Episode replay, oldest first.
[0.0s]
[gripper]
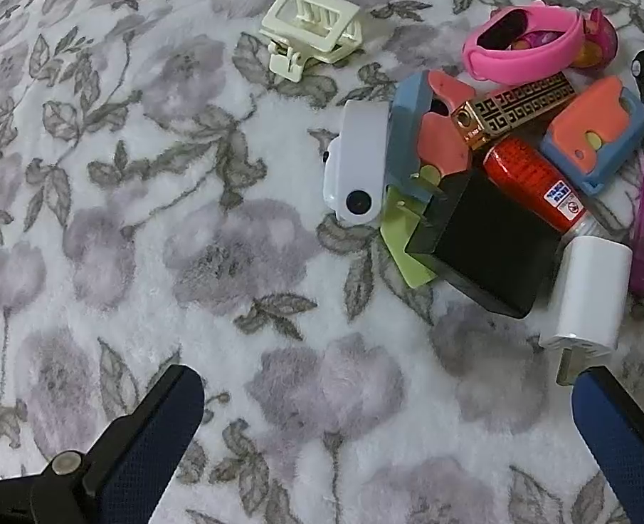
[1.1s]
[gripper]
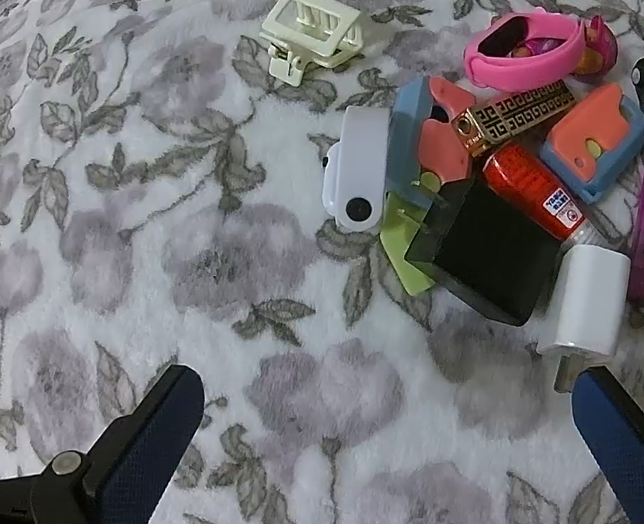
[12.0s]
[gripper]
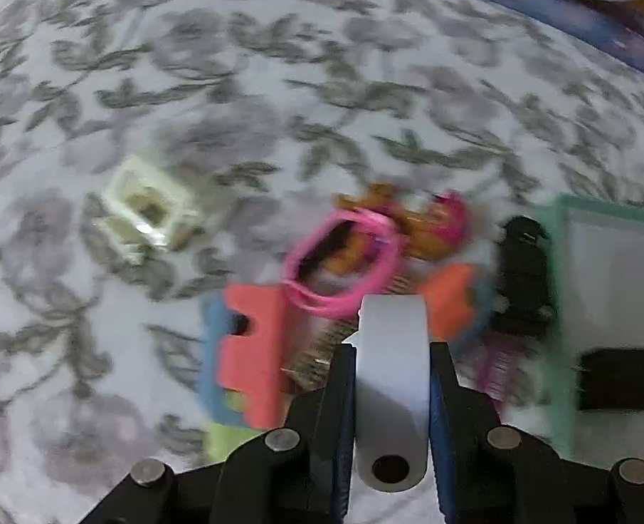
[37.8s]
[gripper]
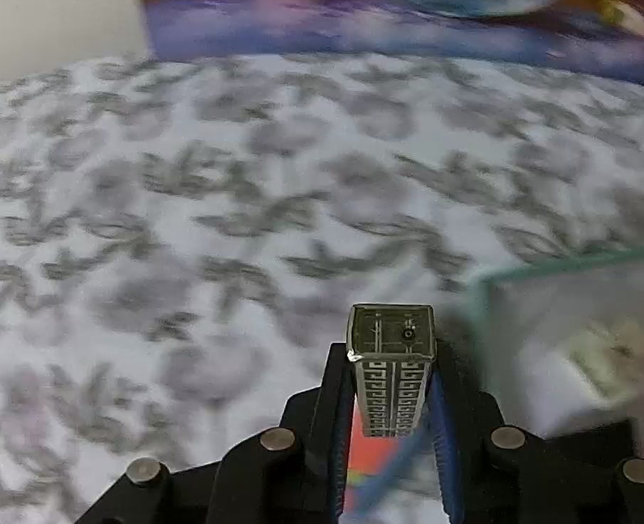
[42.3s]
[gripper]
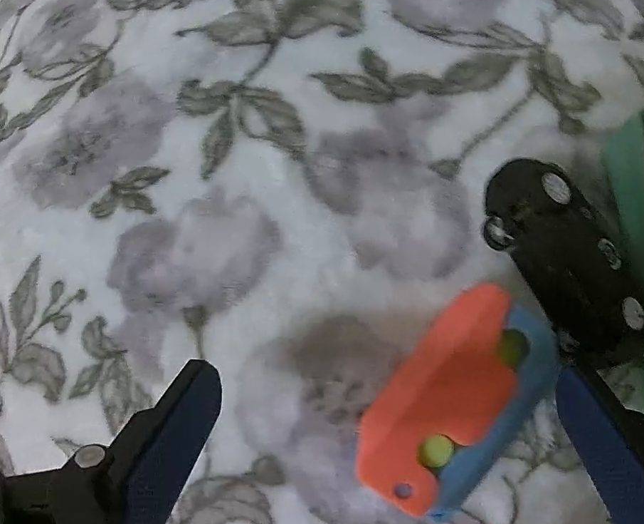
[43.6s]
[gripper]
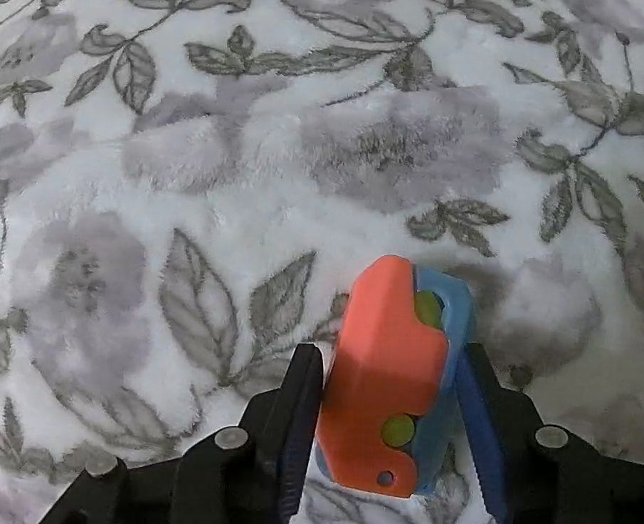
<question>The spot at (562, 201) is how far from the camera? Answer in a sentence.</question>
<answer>Seen from the camera, the spot at (562, 201) lies at a depth of 15.3 centimetres.</answer>
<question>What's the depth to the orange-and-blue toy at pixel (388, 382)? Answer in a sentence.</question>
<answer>The estimated depth of the orange-and-blue toy at pixel (388, 382) from the camera is 11.4 centimetres.</answer>
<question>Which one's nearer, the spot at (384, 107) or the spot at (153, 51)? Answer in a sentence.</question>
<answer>Comparing how far the spot at (384, 107) and the spot at (153, 51) are from the camera, the nearer is the spot at (384, 107).</answer>
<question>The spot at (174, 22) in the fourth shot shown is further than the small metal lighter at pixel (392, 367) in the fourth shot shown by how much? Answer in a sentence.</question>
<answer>The distance from the camera to the spot at (174, 22) in the fourth shot shown minus the distance to the small metal lighter at pixel (392, 367) in the fourth shot shown comes out to 26.3 centimetres.</answer>
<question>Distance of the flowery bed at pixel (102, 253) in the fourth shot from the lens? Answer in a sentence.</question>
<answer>Seen from the camera, the flowery bed at pixel (102, 253) in the fourth shot lies at a depth of 30.4 centimetres.</answer>
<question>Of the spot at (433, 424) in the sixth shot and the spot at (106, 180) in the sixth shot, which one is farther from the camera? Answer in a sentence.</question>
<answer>Of the spot at (106, 180) in the sixth shot and the spot at (433, 424) in the sixth shot, the more remote from the camera is the spot at (106, 180) in the sixth shot.</answer>
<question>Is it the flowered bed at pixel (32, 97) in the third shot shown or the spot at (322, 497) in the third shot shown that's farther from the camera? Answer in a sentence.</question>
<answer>Between the flowered bed at pixel (32, 97) in the third shot shown and the spot at (322, 497) in the third shot shown, the one lying at greater depth is the flowered bed at pixel (32, 97) in the third shot shown.</answer>
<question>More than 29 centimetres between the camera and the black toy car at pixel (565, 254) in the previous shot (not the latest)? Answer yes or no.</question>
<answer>No</answer>
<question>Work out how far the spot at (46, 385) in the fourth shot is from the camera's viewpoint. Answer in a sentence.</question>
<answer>The spot at (46, 385) in the fourth shot sits 25.8 centimetres from the camera.</answer>
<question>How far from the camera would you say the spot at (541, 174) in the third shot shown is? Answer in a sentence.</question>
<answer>Relative to the camera, the spot at (541, 174) in the third shot shown sits at a depth of 28.4 centimetres.</answer>
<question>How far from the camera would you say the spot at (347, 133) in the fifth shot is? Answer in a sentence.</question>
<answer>The distance between the camera and the spot at (347, 133) in the fifth shot comes out to 15.7 centimetres.</answer>
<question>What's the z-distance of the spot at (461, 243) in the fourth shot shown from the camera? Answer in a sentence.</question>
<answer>In camera coordinates, the spot at (461, 243) in the fourth shot shown has a depth of 27.8 centimetres.</answer>
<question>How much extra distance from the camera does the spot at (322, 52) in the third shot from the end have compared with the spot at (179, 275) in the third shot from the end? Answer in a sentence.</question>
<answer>The additional distance from the camera to the spot at (322, 52) in the third shot from the end, beyond the spot at (179, 275) in the third shot from the end, is 9.5 centimetres.</answer>
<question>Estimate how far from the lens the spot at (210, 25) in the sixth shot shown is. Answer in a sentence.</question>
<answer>Relative to the camera, the spot at (210, 25) in the sixth shot shown sits at a depth of 17.3 centimetres.</answer>
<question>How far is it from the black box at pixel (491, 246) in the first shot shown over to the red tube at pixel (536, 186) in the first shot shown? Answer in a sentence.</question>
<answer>As the crow flies, the black box at pixel (491, 246) in the first shot shown to the red tube at pixel (536, 186) in the first shot shown is 4.9 centimetres.</answer>
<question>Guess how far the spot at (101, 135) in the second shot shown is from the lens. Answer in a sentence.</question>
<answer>The spot at (101, 135) in the second shot shown lies at roughly 24.1 centimetres from the camera.</answer>
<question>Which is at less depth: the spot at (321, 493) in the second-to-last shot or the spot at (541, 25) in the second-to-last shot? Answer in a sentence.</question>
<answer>The spot at (321, 493) in the second-to-last shot and the spot at (541, 25) in the second-to-last shot differ in depth, and the closer of them is the spot at (321, 493) in the second-to-last shot.</answer>
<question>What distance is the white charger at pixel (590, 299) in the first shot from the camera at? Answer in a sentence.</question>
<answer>The z-distance from the camera to the white charger at pixel (590, 299) in the first shot is 14.2 centimetres.</answer>
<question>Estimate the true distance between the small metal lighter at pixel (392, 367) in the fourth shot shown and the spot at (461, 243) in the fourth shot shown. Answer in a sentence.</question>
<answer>The segment joining the small metal lighter at pixel (392, 367) in the fourth shot shown and the spot at (461, 243) in the fourth shot shown has a length of 19.4 centimetres.</answer>
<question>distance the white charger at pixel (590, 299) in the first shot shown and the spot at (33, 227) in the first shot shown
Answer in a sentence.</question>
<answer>The direct distance between the white charger at pixel (590, 299) in the first shot shown and the spot at (33, 227) in the first shot shown works out to 30.1 centimetres.</answer>
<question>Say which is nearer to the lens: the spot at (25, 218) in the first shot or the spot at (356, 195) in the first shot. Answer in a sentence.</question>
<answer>The spot at (25, 218) in the first shot and the spot at (356, 195) in the first shot differ in depth, and the closer of them is the spot at (356, 195) in the first shot.</answer>
